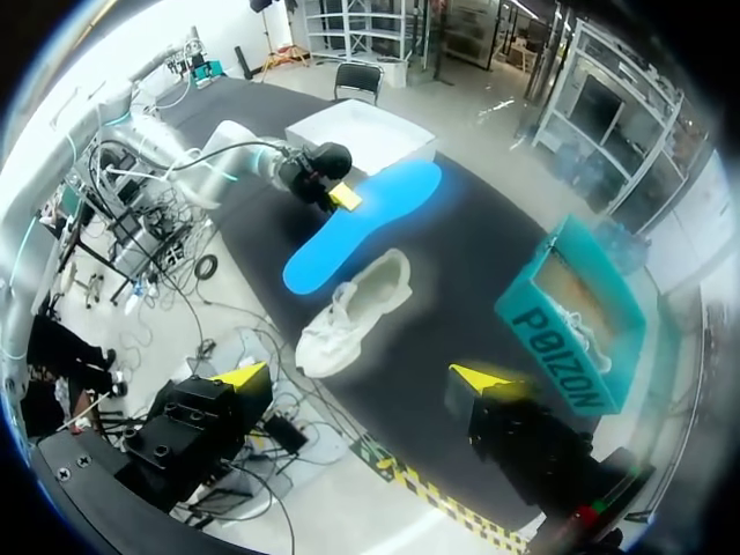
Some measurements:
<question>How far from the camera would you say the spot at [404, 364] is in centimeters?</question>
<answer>45.8 cm.</answer>
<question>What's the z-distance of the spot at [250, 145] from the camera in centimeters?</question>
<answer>38.5 cm.</answer>
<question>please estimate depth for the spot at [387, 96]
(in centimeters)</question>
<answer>235.3 cm.</answer>
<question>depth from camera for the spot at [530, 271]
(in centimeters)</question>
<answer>39.5 cm.</answer>
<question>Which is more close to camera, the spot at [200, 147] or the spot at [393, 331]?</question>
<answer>The spot at [393, 331].</answer>
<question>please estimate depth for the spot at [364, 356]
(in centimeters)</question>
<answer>46.8 cm.</answer>
